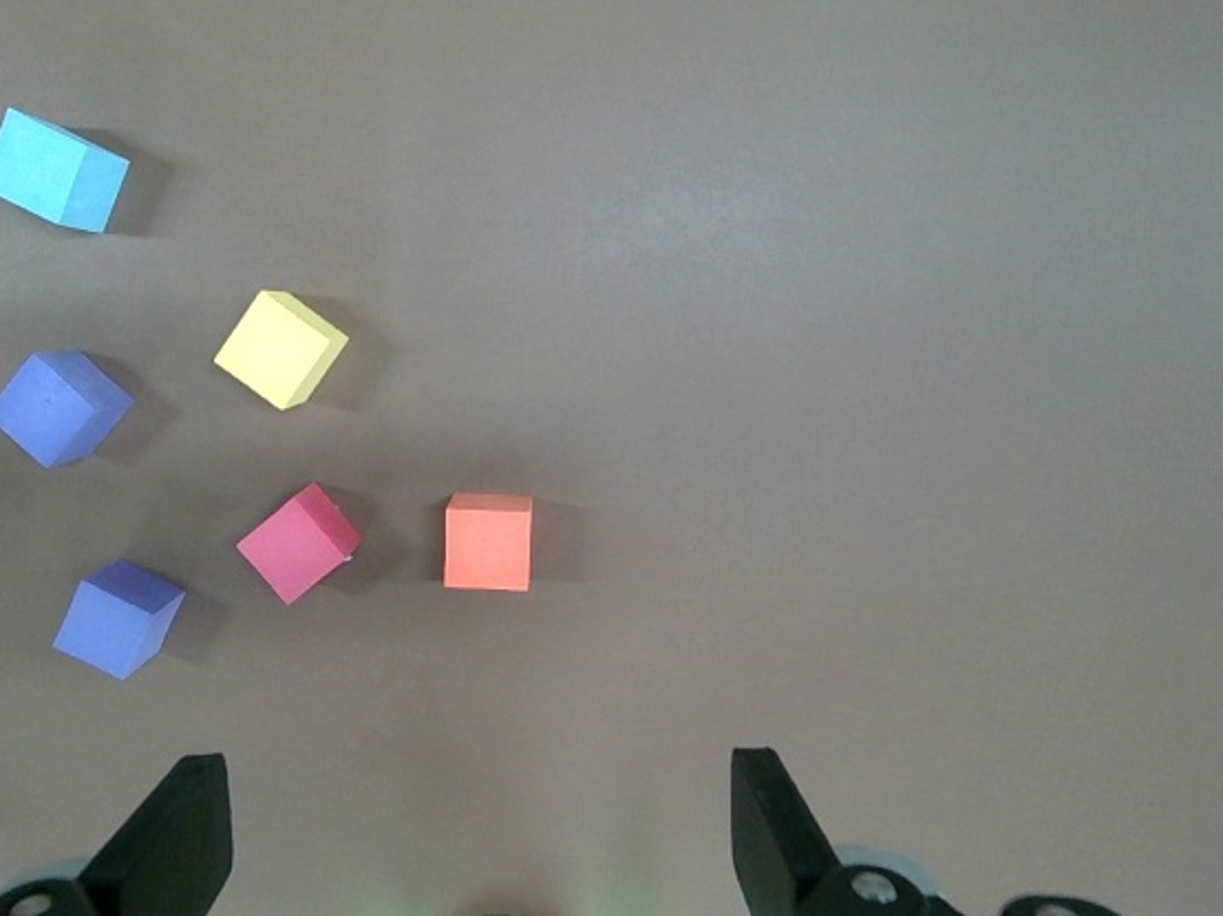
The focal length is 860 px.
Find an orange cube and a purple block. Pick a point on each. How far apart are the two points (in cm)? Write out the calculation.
Orange cube: pixel (484, 524), depth ≈ 62.3 cm
Purple block: pixel (122, 612), depth ≈ 63.6 cm
Offset across the image ≈ 28.0 cm
Depth offset = 63.6 − 62.3 = 1.3 cm
Straight-line distance = √(offset across the image² + depth offset²) = √(28.0² + 1.3²) = 28.0 cm
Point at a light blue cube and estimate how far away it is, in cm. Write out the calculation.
Location: (62, 177)
Edge pixels: (37, 216), (70, 134)
Span in pixels = √((70 − 37)² + (216 − 134)²) = 88 px
Physical span ≈ 6.1 cm
Distance = focal length × physical span / span in pixels = 860 × 6.1 / 88 = 59.6 cm
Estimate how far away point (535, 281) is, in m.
0.650
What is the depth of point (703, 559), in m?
0.684
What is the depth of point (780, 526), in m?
0.678
